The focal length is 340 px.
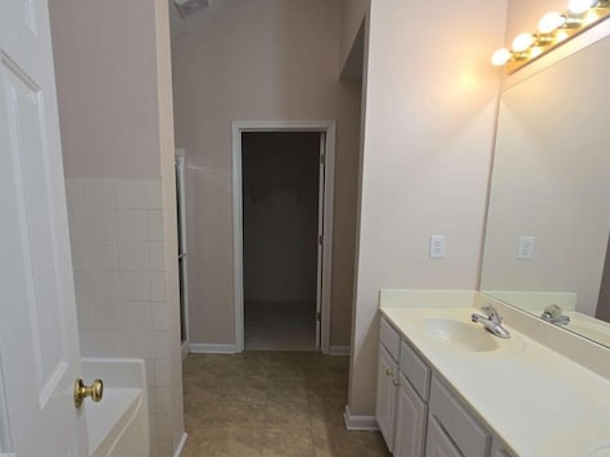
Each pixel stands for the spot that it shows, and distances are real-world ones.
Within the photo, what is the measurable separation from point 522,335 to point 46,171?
194 cm

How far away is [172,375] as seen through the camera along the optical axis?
1748mm

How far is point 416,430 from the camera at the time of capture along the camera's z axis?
1.46 m

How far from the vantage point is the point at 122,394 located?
1.61 m

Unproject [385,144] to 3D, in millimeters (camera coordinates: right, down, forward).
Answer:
(434, -458, 2006)

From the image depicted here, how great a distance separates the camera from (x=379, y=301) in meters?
2.04

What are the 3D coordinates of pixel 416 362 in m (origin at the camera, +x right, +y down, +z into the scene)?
(0.48, 0.59, 1.49)

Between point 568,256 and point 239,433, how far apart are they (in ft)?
6.41

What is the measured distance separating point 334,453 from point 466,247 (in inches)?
55.8

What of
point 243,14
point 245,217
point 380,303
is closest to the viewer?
point 380,303

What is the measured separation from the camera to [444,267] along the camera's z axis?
6.77 feet

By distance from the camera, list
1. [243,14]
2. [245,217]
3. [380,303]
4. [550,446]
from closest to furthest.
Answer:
[550,446] → [380,303] → [243,14] → [245,217]

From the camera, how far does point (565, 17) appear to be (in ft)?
5.28

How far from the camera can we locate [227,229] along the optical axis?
3.03 meters

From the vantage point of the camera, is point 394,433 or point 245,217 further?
point 245,217

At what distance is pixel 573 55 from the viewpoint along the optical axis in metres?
1.62

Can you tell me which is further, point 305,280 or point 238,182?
point 305,280

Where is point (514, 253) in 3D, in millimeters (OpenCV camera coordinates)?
(1050, 141, 1853)

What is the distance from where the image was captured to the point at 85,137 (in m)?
1.63

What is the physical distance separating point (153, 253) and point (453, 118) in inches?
70.2

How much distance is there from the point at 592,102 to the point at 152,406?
2440 mm

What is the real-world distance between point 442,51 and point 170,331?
6.90ft

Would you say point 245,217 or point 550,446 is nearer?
point 550,446
